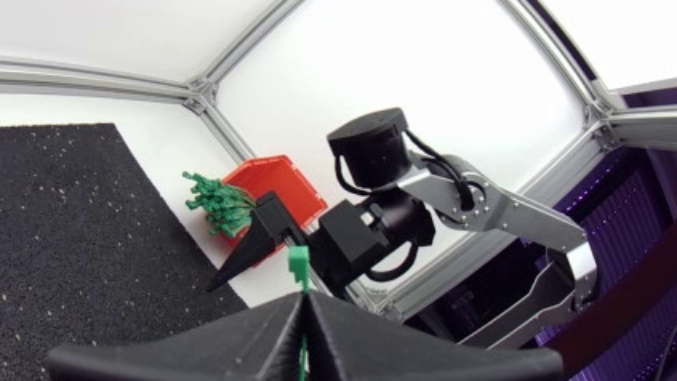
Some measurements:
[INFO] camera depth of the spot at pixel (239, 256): 30.8 cm
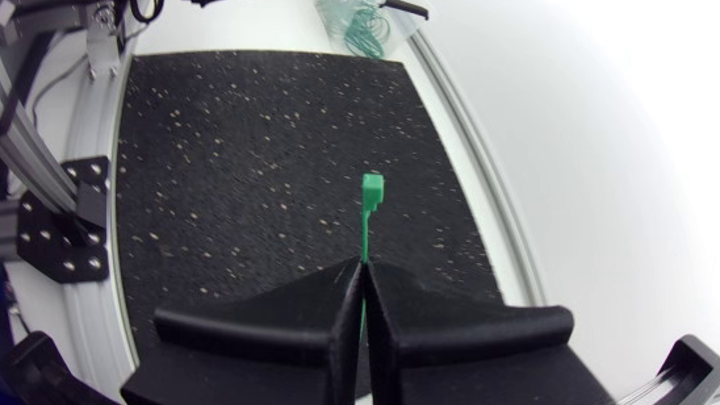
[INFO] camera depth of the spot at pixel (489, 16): 55.2 cm
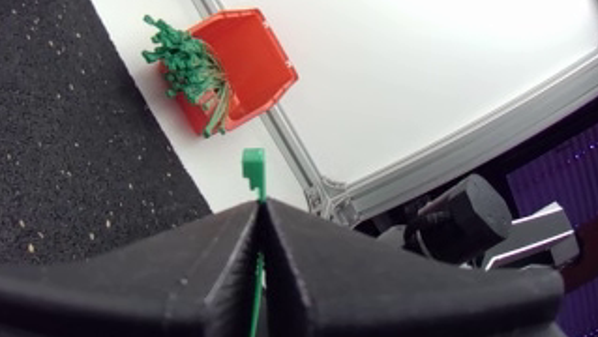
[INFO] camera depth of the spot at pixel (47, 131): 32.6 cm
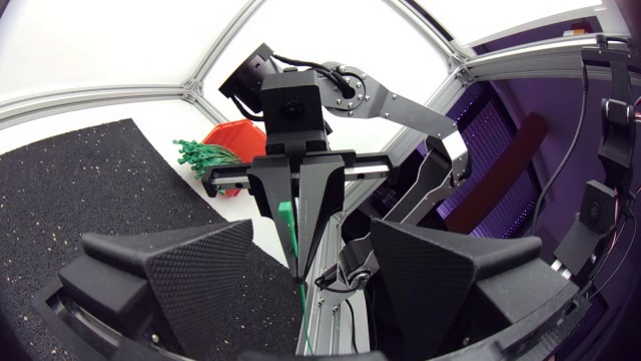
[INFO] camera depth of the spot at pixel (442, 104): 66.7 cm
